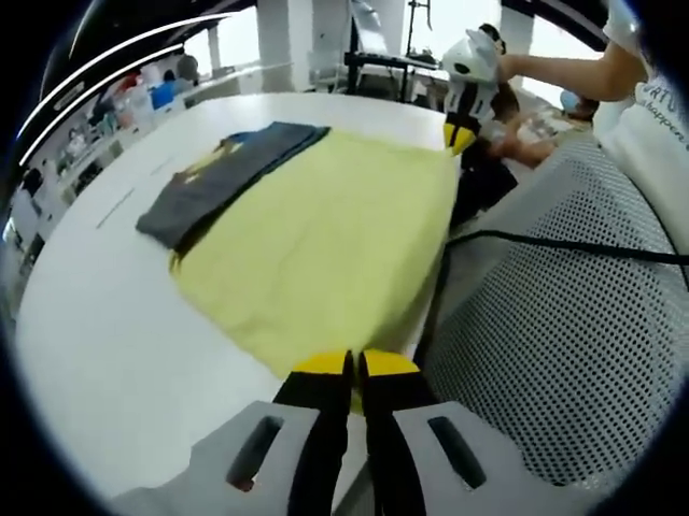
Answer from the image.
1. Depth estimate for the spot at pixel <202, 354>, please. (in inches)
5.7
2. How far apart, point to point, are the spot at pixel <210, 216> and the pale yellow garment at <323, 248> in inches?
6.0
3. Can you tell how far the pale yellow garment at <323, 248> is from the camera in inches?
7.8
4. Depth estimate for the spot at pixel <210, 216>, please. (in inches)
9.0
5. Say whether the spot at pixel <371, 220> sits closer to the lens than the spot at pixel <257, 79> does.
yes
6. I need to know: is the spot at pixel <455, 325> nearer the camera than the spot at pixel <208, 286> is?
yes
